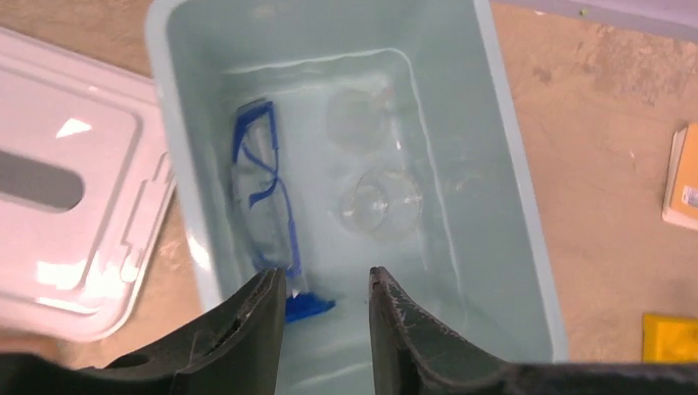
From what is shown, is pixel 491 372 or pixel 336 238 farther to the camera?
pixel 336 238

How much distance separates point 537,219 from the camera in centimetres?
28.4

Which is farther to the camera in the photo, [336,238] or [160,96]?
[336,238]

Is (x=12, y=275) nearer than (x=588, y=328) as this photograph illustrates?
Yes

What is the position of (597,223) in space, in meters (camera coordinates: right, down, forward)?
(0.264, 0.027, 0.463)

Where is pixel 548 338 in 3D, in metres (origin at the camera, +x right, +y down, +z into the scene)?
(0.128, 0.091, 0.280)

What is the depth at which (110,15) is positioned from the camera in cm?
37.2

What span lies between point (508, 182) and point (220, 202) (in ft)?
0.66

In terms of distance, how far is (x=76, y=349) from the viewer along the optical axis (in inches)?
13.62

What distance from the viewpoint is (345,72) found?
39.7 centimetres

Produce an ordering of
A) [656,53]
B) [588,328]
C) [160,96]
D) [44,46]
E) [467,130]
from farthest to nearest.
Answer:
[656,53] → [588,328] → [44,46] → [467,130] → [160,96]

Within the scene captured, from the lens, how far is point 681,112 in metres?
0.50

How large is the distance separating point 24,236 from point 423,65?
0.34 meters

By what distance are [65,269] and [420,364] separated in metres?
0.35

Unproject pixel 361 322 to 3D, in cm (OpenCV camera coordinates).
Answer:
(1.1, 11.3, 39.5)

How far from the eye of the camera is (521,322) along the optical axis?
0.30 metres

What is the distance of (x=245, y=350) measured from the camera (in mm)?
89

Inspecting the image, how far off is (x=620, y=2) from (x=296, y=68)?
386 mm

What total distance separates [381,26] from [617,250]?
0.35 meters

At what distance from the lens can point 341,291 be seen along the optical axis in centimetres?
39.4

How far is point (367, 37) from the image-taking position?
1.145 feet

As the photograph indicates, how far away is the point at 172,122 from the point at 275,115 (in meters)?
0.16

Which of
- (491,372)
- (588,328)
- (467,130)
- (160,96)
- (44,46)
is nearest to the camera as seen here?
(491,372)
